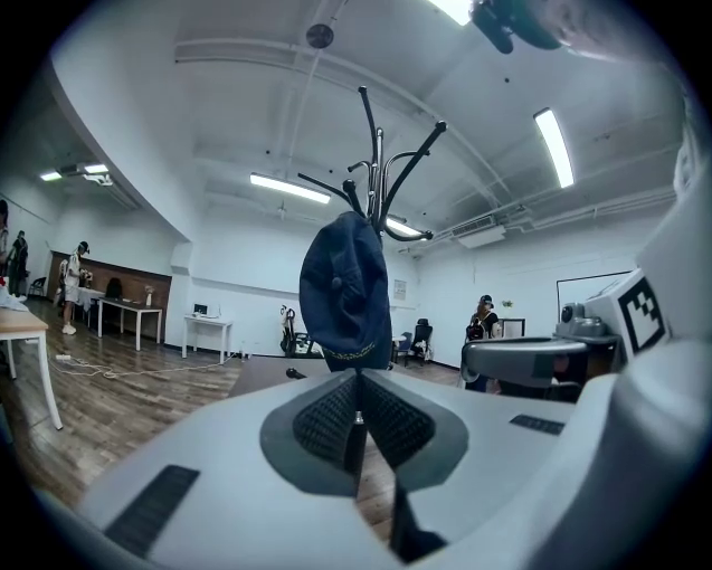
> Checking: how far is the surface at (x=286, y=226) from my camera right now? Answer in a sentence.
Along the camera's viewing axis, the surface at (x=286, y=226) is 3.315 meters out.
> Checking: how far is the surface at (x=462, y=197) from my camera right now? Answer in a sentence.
Along the camera's viewing axis, the surface at (x=462, y=197) is 2.605 meters out.
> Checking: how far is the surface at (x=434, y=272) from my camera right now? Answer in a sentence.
Along the camera's viewing axis, the surface at (x=434, y=272) is 4.284 meters out.
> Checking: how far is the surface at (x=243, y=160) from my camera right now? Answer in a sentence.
Along the camera's viewing axis, the surface at (x=243, y=160) is 2.081 meters out.
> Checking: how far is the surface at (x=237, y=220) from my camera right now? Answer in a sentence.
Along the camera's viewing axis, the surface at (x=237, y=220) is 2.888 meters out.
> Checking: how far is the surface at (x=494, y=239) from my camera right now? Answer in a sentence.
Along the camera's viewing axis, the surface at (x=494, y=239) is 2.717 meters out.
